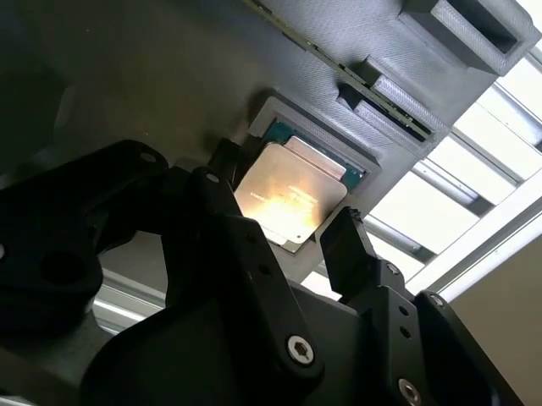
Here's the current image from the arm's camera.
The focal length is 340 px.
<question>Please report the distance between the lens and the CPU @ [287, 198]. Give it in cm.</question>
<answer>Its depth is about 14.4 cm.</answer>
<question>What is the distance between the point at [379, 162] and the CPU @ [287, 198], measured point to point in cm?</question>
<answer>It comes to 4.5 cm.</answer>
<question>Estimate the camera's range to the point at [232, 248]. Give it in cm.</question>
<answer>It's roughly 8.2 cm from the lens.</answer>
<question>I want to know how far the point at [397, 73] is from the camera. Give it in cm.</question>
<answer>Estimated at 13.1 cm.</answer>
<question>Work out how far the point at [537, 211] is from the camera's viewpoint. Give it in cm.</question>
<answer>I'd say 17.6 cm.</answer>
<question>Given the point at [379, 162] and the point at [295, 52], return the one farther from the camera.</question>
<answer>The point at [379, 162] sits farther back.</answer>
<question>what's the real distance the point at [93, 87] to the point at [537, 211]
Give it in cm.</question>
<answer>22.3 cm or so.</answer>
